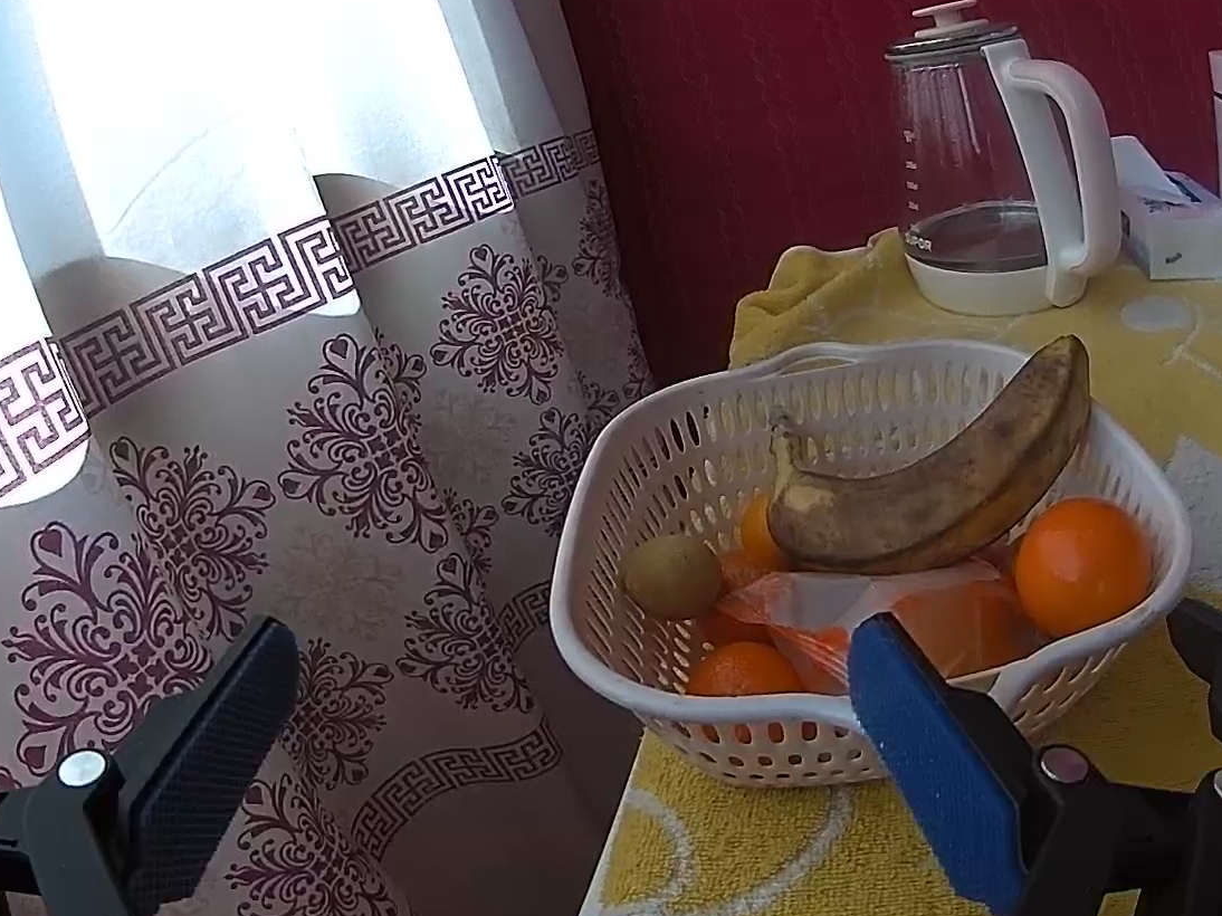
Q: Is the kiwi at pixel <670, 573>'s width bigger than 0.6 inches? Answer yes or no.
A: Yes.
Q: Camera-to-kiwi at pixel <670, 573> range (inches)? Answer in a sentence.
A: The depth of the kiwi at pixel <670, 573> is 7.6 inches.
Q: Could you estimate how far the white perforated basket at pixel <683, 457> is from the camera (inches)? Answer in a sentence.
A: Measured from the camera, the white perforated basket at pixel <683, 457> is 10.2 inches away.
